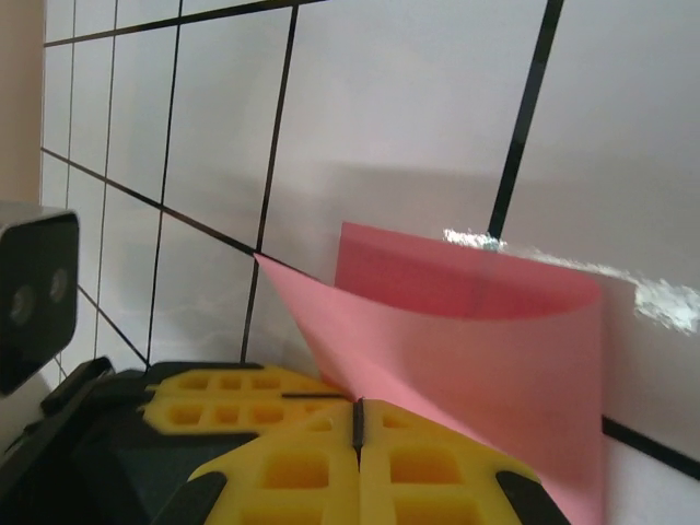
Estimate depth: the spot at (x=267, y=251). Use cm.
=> It's roughly 17.9 cm from the lens.
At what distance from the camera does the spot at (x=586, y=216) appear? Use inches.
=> Roughly 3.8 in from the viewpoint.
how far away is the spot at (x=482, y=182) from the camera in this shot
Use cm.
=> Approximately 11.3 cm.
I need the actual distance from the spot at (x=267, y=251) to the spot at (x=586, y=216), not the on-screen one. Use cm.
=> Straight line: 12.1 cm.
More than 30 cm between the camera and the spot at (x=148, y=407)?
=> no
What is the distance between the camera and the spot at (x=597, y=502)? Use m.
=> Roughly 0.096 m.
